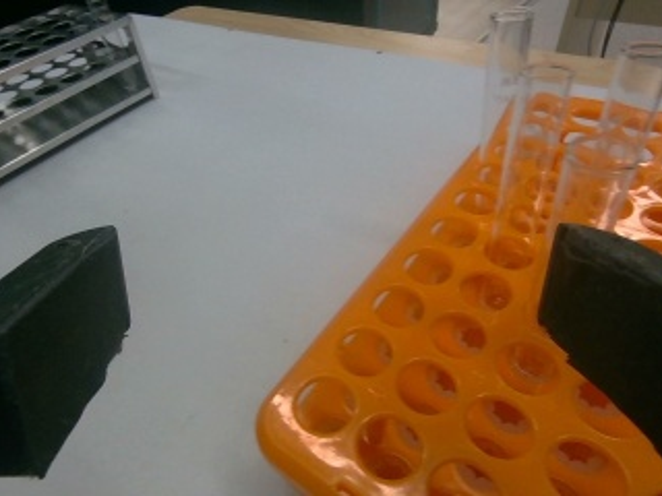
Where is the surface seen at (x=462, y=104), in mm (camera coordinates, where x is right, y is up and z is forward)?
(101, 111, 355)

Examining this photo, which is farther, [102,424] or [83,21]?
[83,21]

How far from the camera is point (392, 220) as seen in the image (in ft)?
0.876

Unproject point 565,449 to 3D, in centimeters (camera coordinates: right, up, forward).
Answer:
(6.5, -5.6, 12.9)

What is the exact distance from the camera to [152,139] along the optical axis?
35.6cm

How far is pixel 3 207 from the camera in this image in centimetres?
30.7

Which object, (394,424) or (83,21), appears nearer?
(394,424)

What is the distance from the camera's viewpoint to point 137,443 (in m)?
0.181

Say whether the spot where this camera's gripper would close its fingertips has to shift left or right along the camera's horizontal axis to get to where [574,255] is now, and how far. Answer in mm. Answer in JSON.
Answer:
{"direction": "right", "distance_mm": 41}

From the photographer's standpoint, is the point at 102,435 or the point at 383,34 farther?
the point at 383,34

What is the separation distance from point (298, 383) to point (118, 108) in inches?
13.43

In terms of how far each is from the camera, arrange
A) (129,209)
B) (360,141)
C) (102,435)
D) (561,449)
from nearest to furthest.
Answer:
(561,449) → (102,435) → (129,209) → (360,141)

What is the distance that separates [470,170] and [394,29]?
5.579ft

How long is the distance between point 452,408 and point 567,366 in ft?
0.127

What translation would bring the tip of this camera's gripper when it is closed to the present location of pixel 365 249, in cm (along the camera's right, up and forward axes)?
(1.7, 0.6, 13.9)

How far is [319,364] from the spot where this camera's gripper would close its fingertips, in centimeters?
4.8

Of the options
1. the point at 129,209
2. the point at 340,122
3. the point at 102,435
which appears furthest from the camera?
the point at 340,122

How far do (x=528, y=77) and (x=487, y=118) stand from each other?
55 millimetres

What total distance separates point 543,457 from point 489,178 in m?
0.126

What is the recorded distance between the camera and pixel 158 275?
24.8 centimetres

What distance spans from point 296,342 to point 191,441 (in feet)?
0.205

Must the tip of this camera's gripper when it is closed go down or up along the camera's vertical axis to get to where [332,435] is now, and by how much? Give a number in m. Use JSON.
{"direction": "down", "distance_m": 0.048}

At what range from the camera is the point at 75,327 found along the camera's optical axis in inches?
2.72

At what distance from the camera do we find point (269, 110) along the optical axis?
1.228ft

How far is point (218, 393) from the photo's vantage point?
19.5cm

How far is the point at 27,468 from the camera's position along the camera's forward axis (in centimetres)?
5.9

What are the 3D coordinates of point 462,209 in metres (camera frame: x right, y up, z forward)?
(0.057, 0.017, 0.199)
